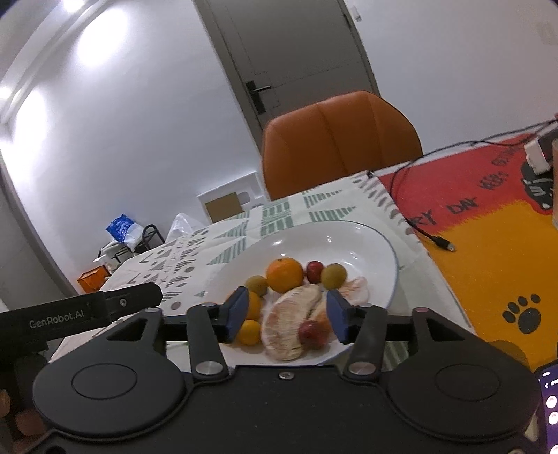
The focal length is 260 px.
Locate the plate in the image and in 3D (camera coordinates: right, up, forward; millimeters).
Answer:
(380, 251), at (91, -20, 240)

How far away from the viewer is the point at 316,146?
736 millimetres

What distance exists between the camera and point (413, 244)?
0.25m

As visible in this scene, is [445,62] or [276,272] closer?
[276,272]

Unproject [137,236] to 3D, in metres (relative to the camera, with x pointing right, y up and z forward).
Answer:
(-1.140, -0.044, 1.765)

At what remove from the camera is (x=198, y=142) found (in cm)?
162.0

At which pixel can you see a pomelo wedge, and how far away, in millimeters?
[289, 323], 226 millimeters

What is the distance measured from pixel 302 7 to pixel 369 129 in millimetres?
1221

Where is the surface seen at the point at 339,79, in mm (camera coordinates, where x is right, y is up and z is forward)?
(335, 960, 1433)

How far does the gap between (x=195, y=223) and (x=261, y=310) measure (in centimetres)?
159.5

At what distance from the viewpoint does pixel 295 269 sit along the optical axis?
0.27 meters

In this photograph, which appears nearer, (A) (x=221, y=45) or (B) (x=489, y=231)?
(B) (x=489, y=231)

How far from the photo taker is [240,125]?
1.58 meters

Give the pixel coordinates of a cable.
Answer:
(432, 238)

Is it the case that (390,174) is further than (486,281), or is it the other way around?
(390,174)

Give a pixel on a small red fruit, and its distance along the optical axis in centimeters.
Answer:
(310,334), 19.8 centimeters

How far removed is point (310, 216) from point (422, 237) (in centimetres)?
18.8

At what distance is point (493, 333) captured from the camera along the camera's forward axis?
149 mm

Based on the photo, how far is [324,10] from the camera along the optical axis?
1.20m

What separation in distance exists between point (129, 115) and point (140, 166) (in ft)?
1.30

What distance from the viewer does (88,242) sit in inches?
76.98

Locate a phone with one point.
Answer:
[549, 402]
